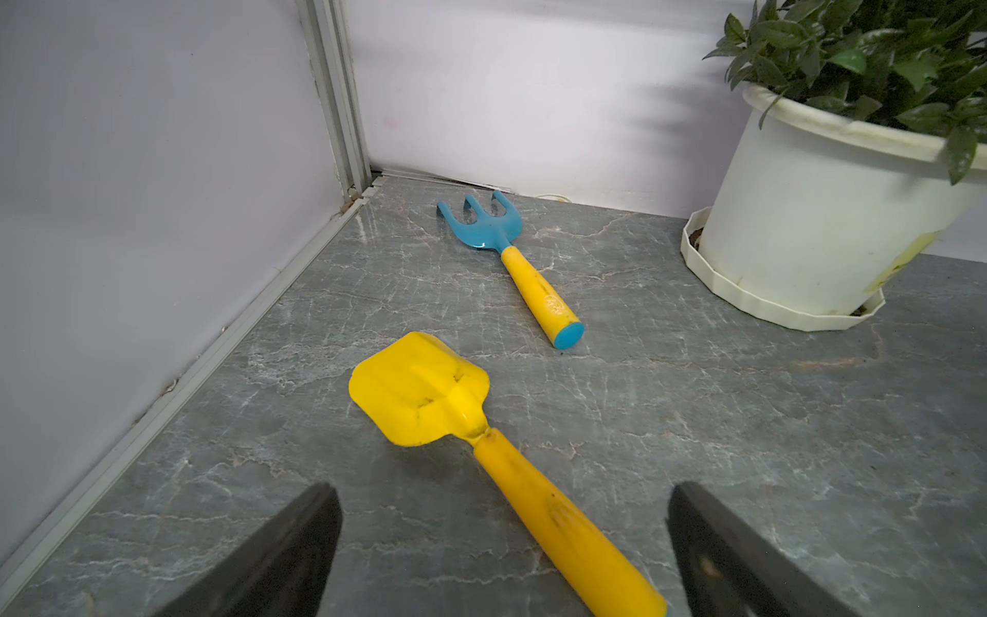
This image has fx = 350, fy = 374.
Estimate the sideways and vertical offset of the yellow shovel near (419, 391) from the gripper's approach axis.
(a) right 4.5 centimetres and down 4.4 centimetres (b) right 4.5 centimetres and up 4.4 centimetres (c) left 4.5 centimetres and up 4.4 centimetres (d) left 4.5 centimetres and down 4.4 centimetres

(d)

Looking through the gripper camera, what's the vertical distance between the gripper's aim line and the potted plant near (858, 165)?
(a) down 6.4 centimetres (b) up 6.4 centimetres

(b)

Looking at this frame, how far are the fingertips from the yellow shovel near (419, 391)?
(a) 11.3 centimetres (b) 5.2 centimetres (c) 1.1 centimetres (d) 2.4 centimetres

(a)

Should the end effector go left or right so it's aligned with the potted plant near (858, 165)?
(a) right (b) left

(a)

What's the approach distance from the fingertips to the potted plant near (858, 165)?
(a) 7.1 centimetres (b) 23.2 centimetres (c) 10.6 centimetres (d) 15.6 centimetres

(d)

